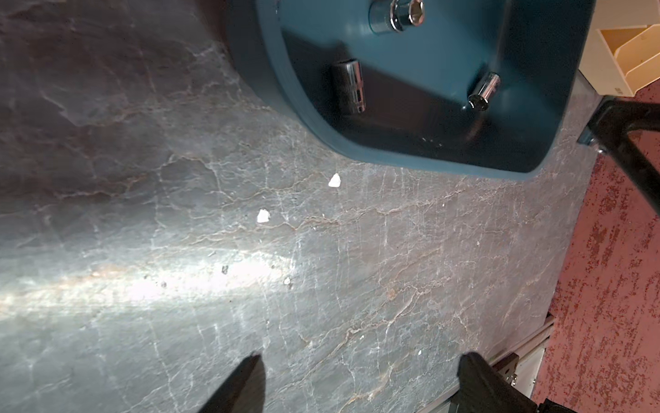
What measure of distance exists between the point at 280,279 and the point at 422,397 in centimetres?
26.3

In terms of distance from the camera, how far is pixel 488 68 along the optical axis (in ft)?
0.809

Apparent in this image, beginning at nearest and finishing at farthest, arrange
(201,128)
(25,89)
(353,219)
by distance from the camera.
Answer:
(25,89) < (201,128) < (353,219)

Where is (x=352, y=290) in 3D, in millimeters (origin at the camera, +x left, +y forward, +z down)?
(-17, 227, 57)

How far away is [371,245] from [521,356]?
519 mm

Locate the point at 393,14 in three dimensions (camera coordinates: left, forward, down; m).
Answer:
(-0.034, 0.156, -0.095)

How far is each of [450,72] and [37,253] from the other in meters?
0.246

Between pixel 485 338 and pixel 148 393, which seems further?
pixel 485 338

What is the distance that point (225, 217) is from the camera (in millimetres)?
158

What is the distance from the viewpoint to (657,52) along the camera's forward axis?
1.092 feet

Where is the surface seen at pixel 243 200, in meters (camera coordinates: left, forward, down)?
(0.043, 0.161, -0.003)

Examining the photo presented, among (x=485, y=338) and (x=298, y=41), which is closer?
(x=298, y=41)

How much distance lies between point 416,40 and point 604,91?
1.375 ft

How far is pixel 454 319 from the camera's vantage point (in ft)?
1.122

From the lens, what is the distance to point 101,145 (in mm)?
124

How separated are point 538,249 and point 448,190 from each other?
12.05 inches

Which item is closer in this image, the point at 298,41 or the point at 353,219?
the point at 298,41

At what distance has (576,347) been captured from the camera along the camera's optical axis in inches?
24.04

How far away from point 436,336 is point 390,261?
0.138 m

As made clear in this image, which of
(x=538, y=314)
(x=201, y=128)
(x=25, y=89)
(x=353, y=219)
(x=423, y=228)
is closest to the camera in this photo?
(x=25, y=89)

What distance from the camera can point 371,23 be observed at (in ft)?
0.555

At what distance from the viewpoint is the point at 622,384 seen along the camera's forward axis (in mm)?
553

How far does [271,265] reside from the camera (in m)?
0.181
